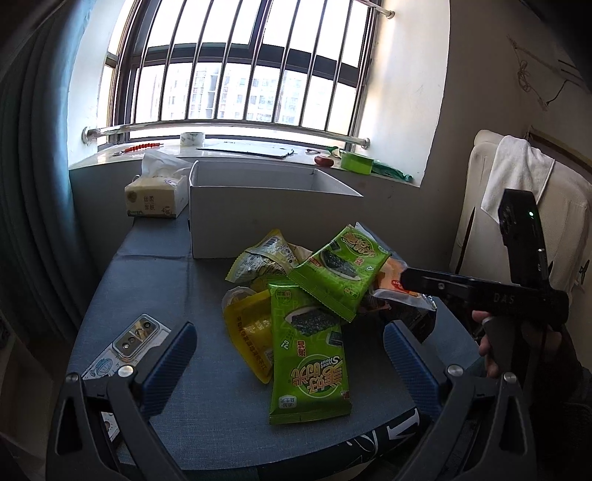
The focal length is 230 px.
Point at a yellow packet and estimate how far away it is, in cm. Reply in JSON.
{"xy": [250, 333], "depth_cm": 20.7}
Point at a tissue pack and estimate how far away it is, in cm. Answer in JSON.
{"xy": [157, 198], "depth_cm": 41.5}
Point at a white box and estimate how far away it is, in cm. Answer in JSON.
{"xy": [259, 222], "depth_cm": 34.4}
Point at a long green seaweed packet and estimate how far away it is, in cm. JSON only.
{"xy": [309, 352], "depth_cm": 19.7}
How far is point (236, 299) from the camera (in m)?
0.21
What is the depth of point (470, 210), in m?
0.62
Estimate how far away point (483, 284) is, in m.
0.12
